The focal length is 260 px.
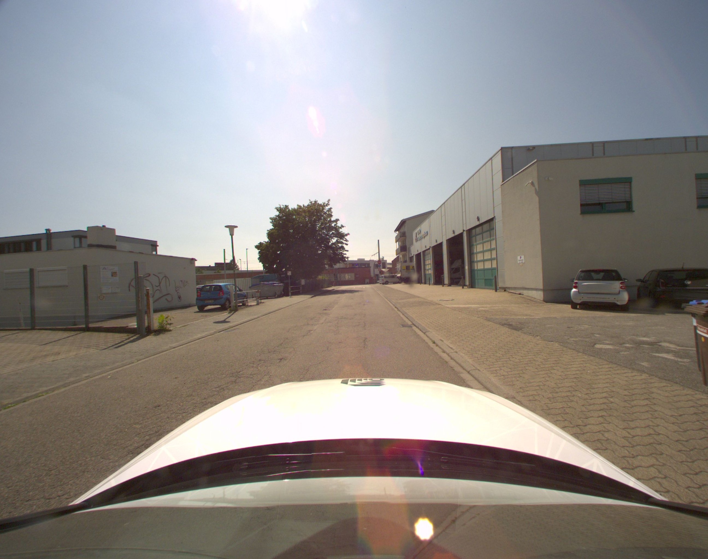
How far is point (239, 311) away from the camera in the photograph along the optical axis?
13953 millimetres

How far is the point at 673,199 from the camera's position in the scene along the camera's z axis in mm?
12542

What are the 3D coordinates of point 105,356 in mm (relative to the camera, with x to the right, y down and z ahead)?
(-5797, 1776, 6053)

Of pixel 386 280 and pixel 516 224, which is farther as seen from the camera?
pixel 386 280

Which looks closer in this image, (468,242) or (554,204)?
(554,204)

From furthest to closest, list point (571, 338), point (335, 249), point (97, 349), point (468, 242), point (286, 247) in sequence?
point (335, 249)
point (286, 247)
point (468, 242)
point (97, 349)
point (571, 338)

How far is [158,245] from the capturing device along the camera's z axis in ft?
177

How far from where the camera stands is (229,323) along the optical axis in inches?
414

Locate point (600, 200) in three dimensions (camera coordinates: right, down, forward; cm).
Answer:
(1153, -366, 1263)

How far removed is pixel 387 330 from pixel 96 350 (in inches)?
298

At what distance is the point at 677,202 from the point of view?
1256 cm

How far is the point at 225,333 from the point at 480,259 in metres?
18.0

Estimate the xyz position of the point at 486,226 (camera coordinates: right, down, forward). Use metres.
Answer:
(9.04, -3.59, 18.80)

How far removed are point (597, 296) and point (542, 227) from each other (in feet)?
14.1

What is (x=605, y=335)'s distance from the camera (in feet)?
18.4

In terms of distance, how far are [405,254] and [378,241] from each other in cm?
907

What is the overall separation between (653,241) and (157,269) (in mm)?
26300

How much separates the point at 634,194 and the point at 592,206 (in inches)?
120

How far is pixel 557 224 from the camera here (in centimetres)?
1264

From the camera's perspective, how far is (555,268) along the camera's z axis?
1265 centimetres

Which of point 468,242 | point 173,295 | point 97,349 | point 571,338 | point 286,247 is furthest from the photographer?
point 286,247

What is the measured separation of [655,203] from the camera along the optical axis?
12.5 m

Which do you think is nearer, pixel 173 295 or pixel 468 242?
pixel 173 295
